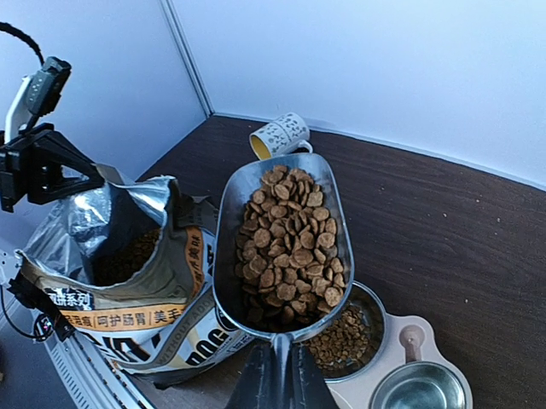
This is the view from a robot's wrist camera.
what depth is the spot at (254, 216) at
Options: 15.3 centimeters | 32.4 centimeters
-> 15.3 centimeters
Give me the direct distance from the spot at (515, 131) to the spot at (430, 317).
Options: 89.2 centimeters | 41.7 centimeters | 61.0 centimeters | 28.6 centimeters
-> 41.7 centimeters
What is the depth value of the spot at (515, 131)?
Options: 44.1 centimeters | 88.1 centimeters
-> 44.1 centimeters
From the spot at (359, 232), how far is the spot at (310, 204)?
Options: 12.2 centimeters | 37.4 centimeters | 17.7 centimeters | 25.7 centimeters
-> 37.4 centimeters
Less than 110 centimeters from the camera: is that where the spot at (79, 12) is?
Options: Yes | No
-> Yes
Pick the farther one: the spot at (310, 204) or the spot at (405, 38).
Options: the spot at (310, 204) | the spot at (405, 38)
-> the spot at (405, 38)
